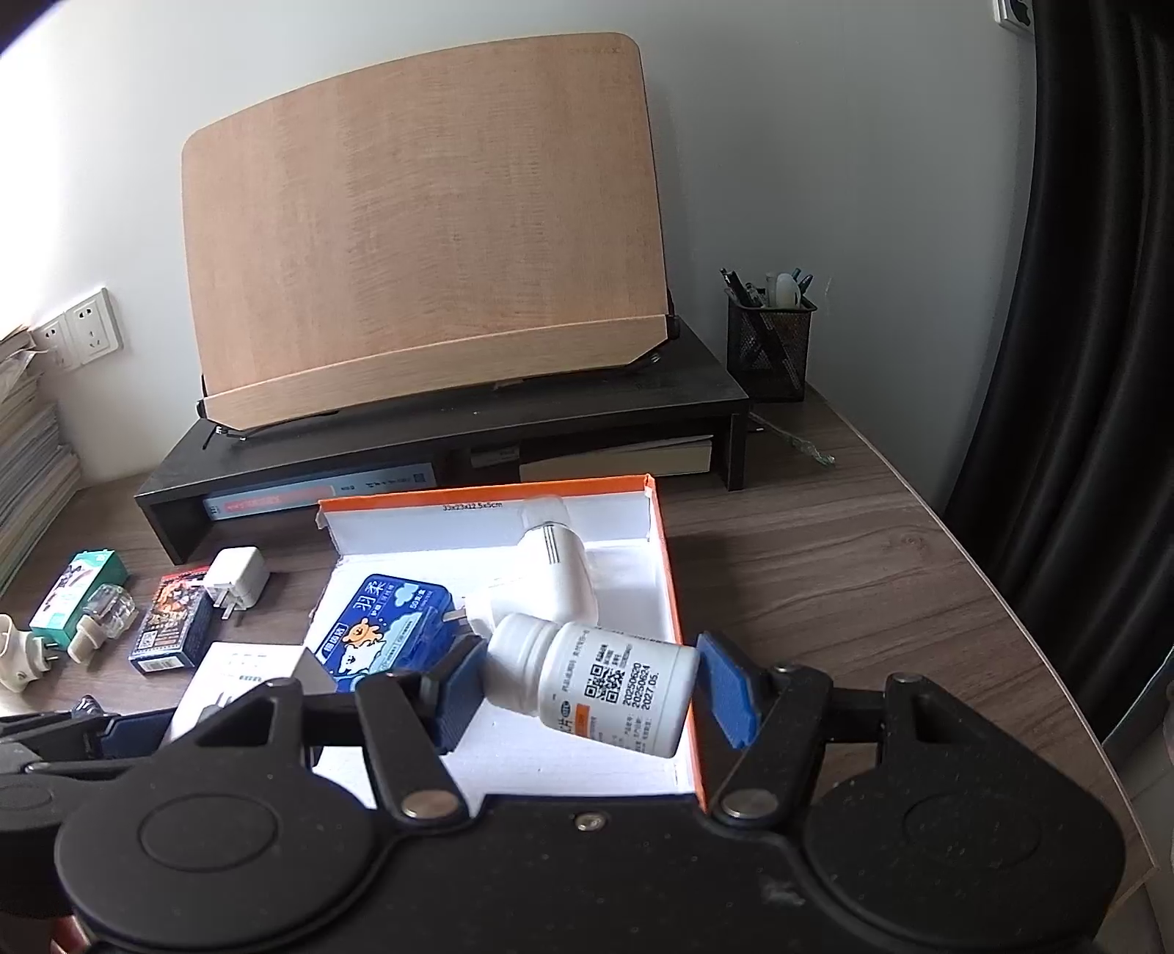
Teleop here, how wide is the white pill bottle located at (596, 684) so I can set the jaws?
about 2.6 cm
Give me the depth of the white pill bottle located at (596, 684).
about 11.6 cm
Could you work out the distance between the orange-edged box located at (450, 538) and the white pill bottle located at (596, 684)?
about 26.4 cm
